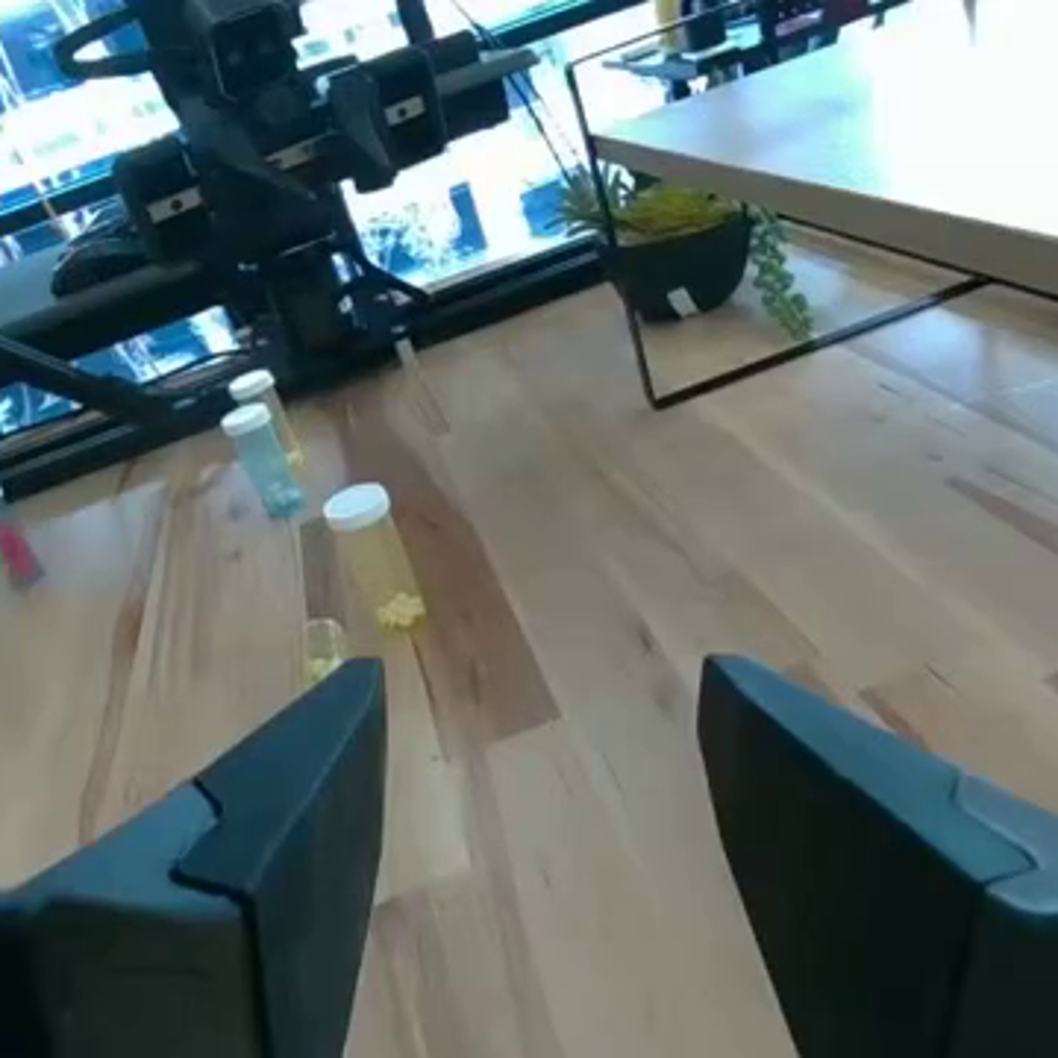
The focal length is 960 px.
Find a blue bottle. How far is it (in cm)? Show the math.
Position in the image: (251, 421)
Opposite edges: (240, 411), (294, 512)
Span in the image = sqrt((294 - 240)^2 + (512 - 411)^2) = 115 px
Actual span: about 6.5 cm
Distance = focal length * actual span / span in the image = 960 * 6.5 / 115 = 54.3 cm
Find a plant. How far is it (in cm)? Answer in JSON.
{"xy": [662, 210], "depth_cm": 61.0}
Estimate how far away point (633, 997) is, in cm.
23.8
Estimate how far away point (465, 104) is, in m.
0.623
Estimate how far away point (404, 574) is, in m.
0.408
